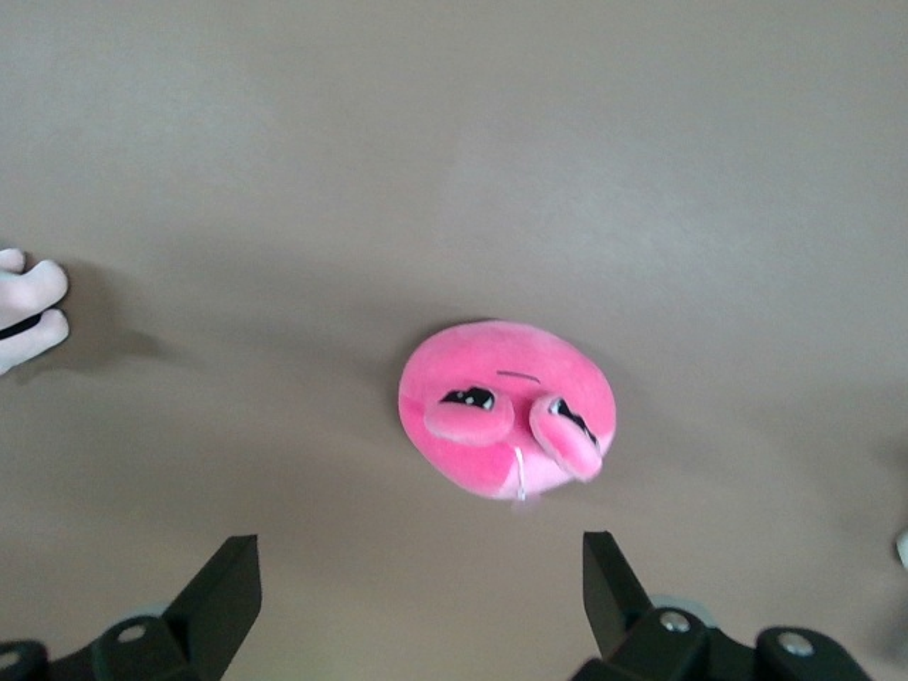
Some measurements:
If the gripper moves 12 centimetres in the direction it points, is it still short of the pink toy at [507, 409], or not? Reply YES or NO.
YES
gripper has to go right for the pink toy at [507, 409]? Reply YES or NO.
YES
